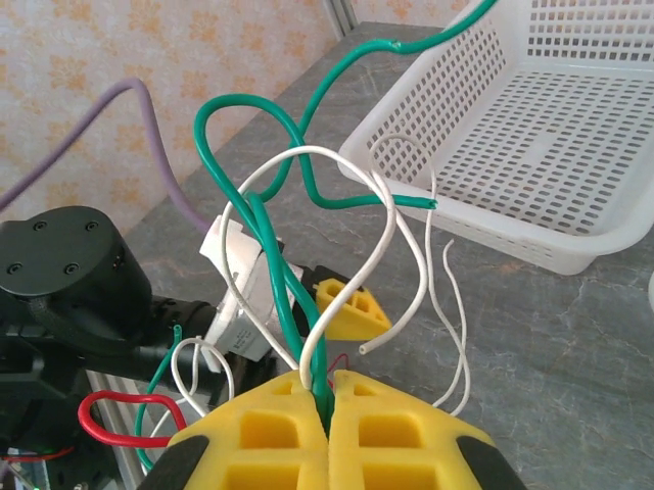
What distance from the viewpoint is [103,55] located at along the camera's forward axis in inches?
23.35

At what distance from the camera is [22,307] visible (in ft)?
0.679

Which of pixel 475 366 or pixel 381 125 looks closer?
pixel 475 366

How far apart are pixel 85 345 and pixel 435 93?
0.418 meters

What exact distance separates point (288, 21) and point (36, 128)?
18.35 inches

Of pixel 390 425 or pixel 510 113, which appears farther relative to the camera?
pixel 510 113

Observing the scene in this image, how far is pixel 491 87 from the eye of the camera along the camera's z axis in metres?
0.507

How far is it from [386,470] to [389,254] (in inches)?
15.09

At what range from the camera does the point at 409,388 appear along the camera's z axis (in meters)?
0.346

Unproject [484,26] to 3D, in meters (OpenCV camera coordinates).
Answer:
(0.186, -0.261, 0.479)

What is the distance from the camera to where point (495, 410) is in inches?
12.20

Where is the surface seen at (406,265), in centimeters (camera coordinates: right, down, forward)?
(7.9, 2.5, 42.0)

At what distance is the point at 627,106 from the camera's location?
1.369ft

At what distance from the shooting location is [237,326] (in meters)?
0.208

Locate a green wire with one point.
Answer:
[275, 256]

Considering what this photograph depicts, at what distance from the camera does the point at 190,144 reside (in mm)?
734

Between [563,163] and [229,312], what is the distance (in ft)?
1.228

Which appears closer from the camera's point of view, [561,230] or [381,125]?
[561,230]

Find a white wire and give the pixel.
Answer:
[387,235]
